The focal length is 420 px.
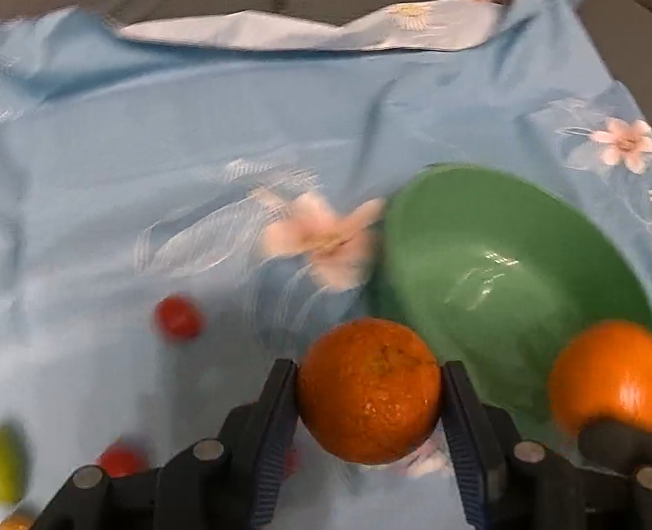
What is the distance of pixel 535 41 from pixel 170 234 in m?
0.642

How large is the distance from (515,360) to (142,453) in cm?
25.2

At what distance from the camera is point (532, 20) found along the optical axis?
0.536 metres

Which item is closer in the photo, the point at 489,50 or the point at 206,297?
the point at 206,297

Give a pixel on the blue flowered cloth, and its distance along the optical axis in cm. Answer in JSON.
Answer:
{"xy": [101, 175], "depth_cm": 30.1}

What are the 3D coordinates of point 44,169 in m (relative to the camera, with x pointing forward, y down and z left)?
(0.292, -0.080, 0.244)

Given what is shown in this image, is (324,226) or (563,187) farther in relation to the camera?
(563,187)

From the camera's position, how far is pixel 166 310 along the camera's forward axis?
0.228 metres

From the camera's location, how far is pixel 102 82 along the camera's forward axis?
0.385 metres

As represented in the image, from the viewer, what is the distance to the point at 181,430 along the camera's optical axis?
20.5 centimetres

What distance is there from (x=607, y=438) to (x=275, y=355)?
184 millimetres

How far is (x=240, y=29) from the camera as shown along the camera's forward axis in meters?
0.433

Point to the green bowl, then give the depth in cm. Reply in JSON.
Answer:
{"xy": [510, 271], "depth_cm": 32.1}

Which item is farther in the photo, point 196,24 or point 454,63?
point 454,63

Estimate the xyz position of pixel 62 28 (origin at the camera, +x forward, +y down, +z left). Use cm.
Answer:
(30.6, -23.1, 27.1)

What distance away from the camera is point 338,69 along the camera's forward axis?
0.498 m

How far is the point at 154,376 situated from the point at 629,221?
58.3 cm

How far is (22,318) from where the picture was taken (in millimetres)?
198

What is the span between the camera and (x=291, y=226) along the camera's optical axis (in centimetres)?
27.7
